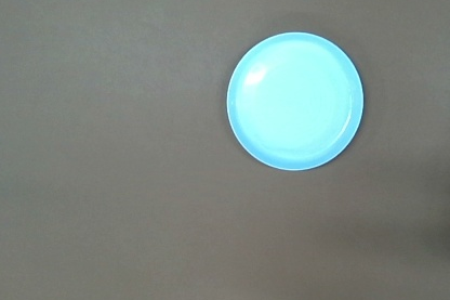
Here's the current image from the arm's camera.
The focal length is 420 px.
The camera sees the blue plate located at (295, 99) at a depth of 0.582 m.
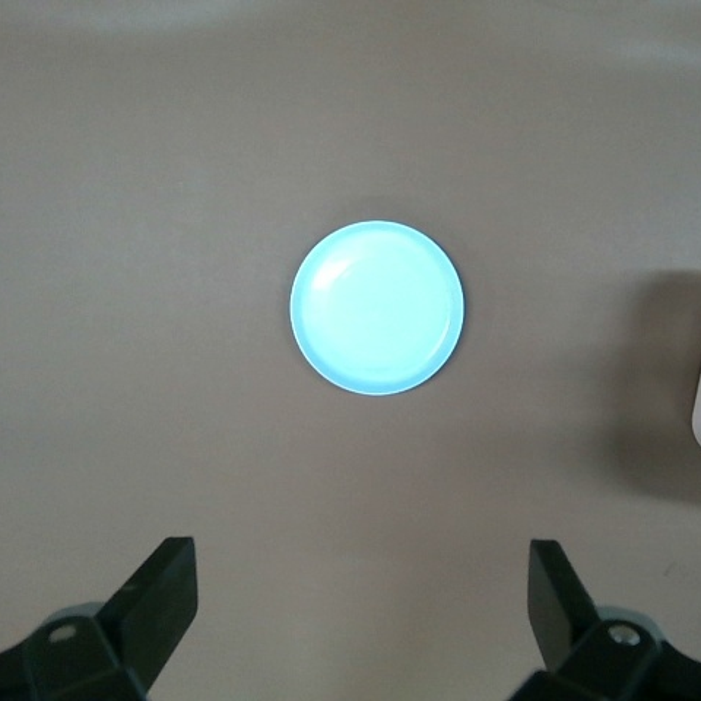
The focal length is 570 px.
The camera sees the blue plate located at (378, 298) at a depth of 0.617 m.
